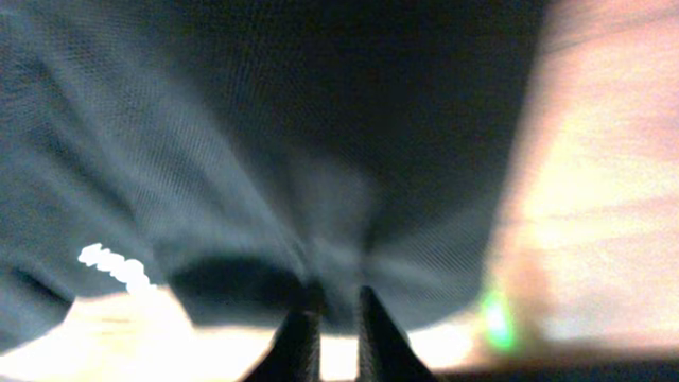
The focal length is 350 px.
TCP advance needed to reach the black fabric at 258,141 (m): 0.042
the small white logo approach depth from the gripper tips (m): 0.076
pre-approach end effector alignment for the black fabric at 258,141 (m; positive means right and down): -0.027, -0.037
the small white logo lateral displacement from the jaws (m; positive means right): -0.113
